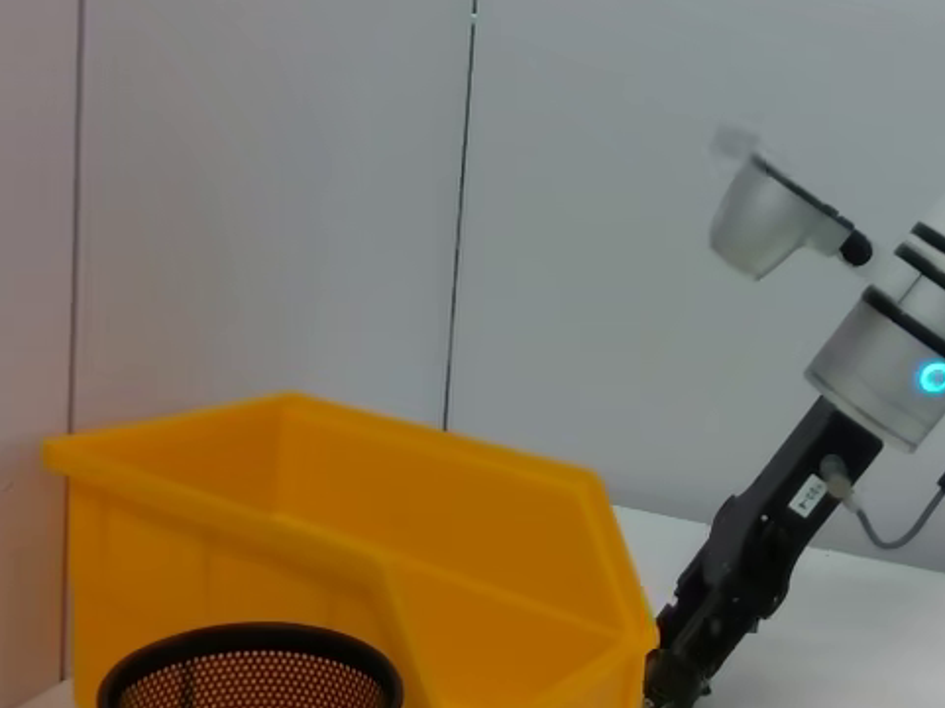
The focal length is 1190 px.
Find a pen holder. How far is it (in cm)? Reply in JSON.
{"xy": [250, 697], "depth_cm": 37.3}
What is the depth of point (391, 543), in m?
0.56
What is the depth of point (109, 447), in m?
0.51
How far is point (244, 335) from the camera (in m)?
0.65
